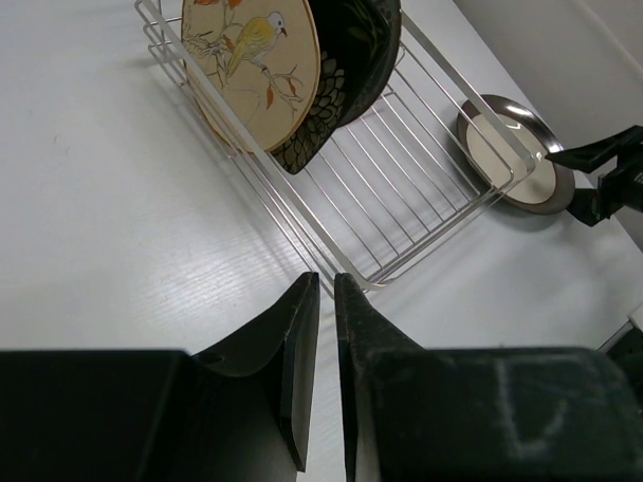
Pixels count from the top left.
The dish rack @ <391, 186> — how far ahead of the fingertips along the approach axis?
Roughly 31.0 centimeters.
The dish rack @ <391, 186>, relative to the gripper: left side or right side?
Right.
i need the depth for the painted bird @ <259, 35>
Roughly 39.1 centimeters.
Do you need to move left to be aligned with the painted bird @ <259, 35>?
Yes.
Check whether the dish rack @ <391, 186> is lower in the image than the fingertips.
No.
